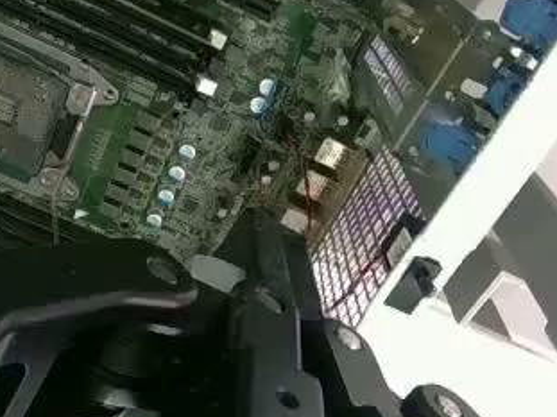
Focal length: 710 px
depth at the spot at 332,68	34.1 centimeters
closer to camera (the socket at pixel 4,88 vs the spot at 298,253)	the spot at 298,253
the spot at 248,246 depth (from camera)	15.2 centimeters
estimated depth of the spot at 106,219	36.8 centimeters
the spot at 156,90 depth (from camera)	34.1 centimeters
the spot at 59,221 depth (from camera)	36.6 centimeters
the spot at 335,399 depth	10.9 centimeters
